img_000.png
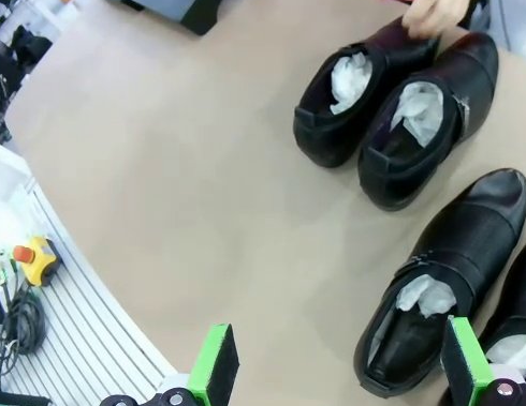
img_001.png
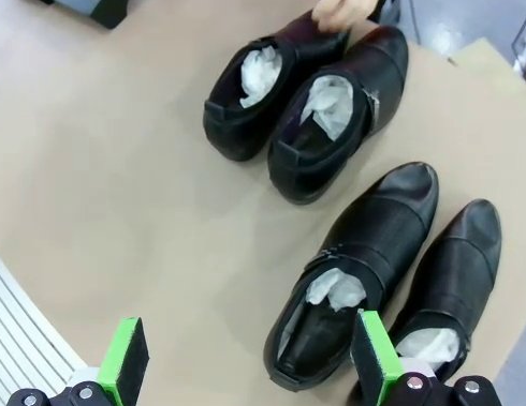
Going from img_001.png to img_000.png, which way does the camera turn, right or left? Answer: Left.
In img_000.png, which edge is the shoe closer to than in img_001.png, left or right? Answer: Right.
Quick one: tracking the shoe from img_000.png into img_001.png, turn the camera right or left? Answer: Left.
